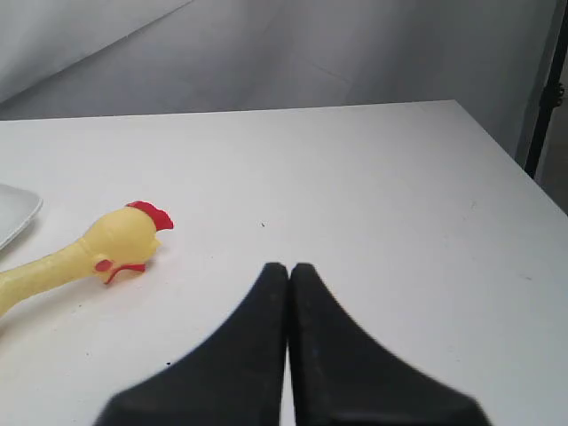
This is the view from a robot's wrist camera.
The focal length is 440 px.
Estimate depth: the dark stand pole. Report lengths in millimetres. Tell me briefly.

Approximately 769 millimeters.

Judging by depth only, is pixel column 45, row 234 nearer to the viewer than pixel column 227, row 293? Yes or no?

no

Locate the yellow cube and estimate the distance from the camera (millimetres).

I can't answer that: there isn't a yellow cube in the photo.

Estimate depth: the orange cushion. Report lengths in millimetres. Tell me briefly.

I can't answer that: there isn't an orange cushion in the photo.

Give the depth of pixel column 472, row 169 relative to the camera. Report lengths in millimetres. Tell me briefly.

503 millimeters, roughly.

